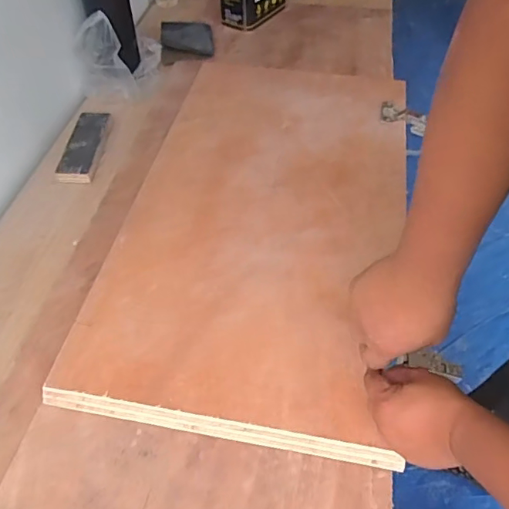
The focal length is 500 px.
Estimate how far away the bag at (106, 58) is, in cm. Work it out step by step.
Edges: (100, 10), (99, 94)
True span ≈ 16.5 cm
Span in the image = √((100 − 99)² + (94 − 10)²) = 84 px
Depth = focal length × true span ÷ span in the image = 500 × 16.5 ÷ 84 = 98.2 cm
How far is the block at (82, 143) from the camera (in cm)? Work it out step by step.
Edges: (98, 112), (70, 182)
True span ≈ 13.4 cm
Span in the image = √((98 − 70)² + (182 − 112)²) = 75 px
Depth = focal length × true span ÷ span in the image = 500 × 13.4 ÷ 75 = 89.3 cm
